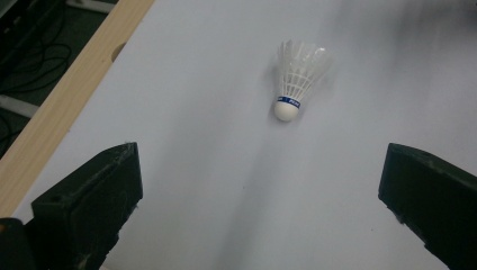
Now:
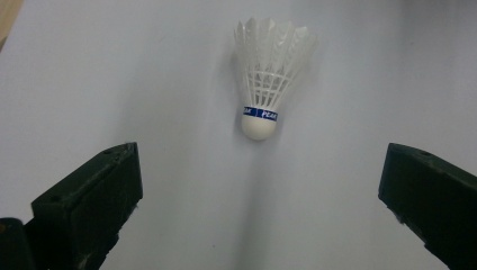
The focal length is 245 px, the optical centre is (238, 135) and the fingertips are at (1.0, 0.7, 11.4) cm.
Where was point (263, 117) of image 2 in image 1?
[290, 103]
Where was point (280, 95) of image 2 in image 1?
[303, 91]
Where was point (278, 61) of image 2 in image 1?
[304, 67]
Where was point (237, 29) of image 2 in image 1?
[280, 47]
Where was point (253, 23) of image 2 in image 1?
[291, 43]
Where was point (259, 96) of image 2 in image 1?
[289, 89]
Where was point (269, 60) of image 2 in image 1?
[298, 66]
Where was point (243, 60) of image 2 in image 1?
[281, 66]
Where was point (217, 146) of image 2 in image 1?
[255, 124]
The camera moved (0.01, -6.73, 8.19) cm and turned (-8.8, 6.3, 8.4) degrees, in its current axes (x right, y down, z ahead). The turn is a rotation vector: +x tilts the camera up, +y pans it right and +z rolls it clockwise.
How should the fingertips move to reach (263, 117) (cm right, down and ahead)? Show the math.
In image 1: (290, 103)
Lens distortion: small
With the camera's turn undone = (290, 103) rotated by (8.8, -6.3, -8.4) degrees = (256, 59)
Shift in y = 59 − 117 = -58 px
Pixels from centre = 59 − 135 = -76 px
Depth = (focal length × move down − pixels from centre × move ahead) ÷ shift = (245 × (-6.73) − (-76) × 8.19) ÷ (-58) = (-1648.85 − (-622.44)) ÷ (-58) = -1026.41 ÷ (-58) = 17.7 cm
Right of the camera = (x − centre x) × depth ÷ focal length = (263 − 238) × 17.7 ÷ 245 = 1.8 cm
Down from the camera = (y − centre y) × depth ÷ focal length = (117 − 135) × 17.7 ÷ 245 = -1.3 cm
Offset = (right, down, depth) − fingertips = (1.8, -1.3, 17.7) − (1.0, 0.7, 11.4) = (0.8, -2.0, 6.3) cm
If I closed now, would that point be between the fingertips? no
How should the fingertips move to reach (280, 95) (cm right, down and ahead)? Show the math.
In image 1: (303, 91)
Lens distortion: small
With the camera's turn undone = (303, 91) rotated by (8.8, -6.3, -8.4) degrees = (267, 45)
Shift in y = 45 − 95 = -50 px
Pixels from centre = 45 − 135 = -90 px
Depth = (focal length × move down − pixels from centre × move ahead) ÷ shift = (245 × (-6.73) − (-90) × 8.19) ÷ (-50) = (-1648.85 − (-737.1)) ÷ (-50) = -911.75 ÷ (-50) = 18.2 cm
Right of the camera = (x − centre x) × depth ÷ focal length = (280 − 238) × 18.2 ÷ 245 = 3.1 cm
Down from the camera = (y − centre y) × depth ÷ focal length = (95 − 135) × 18.2 ÷ 245 = -3.0 cm
Offset = (right, down, depth) − fingertips = (3.1, -3.0, 18.2) − (1.0, 0.7, 11.4) = (2.1, -3.7, 6.8) cm
If I closed now, would that point be between the fingertips? no
